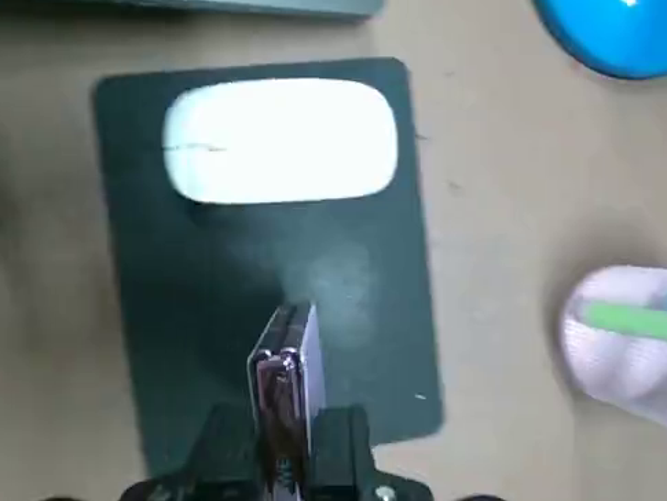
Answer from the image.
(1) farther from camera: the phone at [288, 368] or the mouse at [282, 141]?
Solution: the mouse
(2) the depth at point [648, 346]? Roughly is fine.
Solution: 261 millimetres
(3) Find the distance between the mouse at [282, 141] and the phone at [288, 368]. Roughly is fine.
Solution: 147 millimetres
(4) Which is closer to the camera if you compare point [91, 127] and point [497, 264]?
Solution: point [91, 127]
